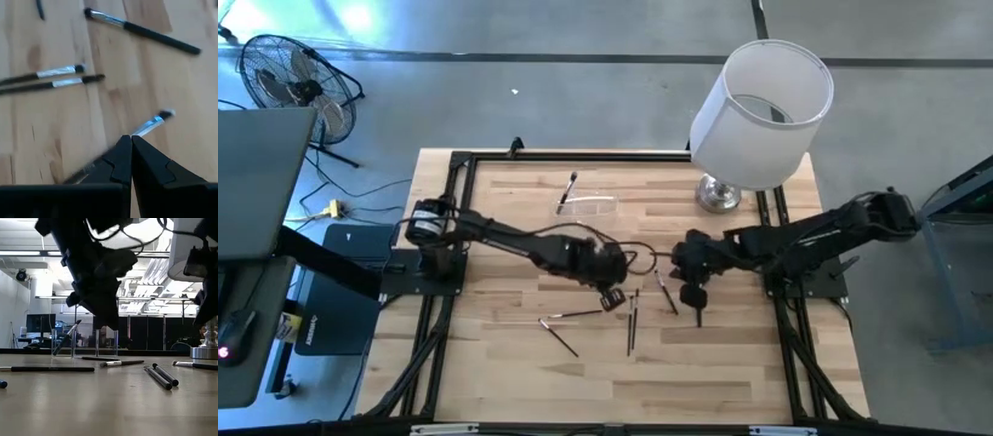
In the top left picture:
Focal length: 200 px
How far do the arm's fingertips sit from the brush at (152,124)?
approx. 7.5 centimetres
